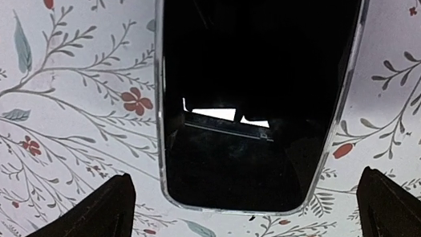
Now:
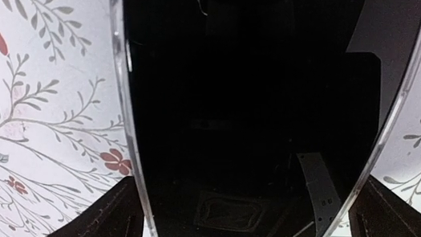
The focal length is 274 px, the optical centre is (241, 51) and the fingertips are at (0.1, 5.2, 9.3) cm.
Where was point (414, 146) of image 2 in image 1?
[383, 88]
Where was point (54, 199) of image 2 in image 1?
[67, 156]
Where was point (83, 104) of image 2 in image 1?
[114, 45]
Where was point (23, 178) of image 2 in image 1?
[40, 135]
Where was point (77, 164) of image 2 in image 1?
[97, 108]
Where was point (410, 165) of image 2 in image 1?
[382, 108]
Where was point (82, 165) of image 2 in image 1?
[102, 109]
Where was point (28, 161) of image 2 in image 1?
[49, 114]
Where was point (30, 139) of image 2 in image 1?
[56, 88]
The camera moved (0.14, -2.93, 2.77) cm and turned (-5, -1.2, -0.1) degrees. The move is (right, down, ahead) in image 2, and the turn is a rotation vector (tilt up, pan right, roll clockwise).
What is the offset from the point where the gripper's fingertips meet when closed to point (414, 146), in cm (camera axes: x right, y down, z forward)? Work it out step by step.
In image 1: (383, 88)
Lens distortion: too large to triangulate
Depth by eye ≈ 8.7 cm
Right of the camera ≈ 6.7 cm
Down from the camera ≈ 3.7 cm
From the fingertips = (right, down, depth) - fingertips = (6.7, 3.7, 8.7) - (0.1, 5.2, 9.3) = (6.6, -1.5, -0.6) cm
Between the fingers? no
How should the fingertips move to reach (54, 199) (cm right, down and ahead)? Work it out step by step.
In image 1: (67, 156)
Lens distortion: too large to triangulate
Depth by eye ≈ 10.5 cm
Right of the camera ≈ -9.8 cm
Down from the camera ≈ 7.7 cm
From the fingertips = (right, down, depth) - fingertips = (-9.8, 7.7, 10.5) - (0.1, 5.2, 9.3) = (-9.9, 2.5, 1.2) cm
Between the fingers? no
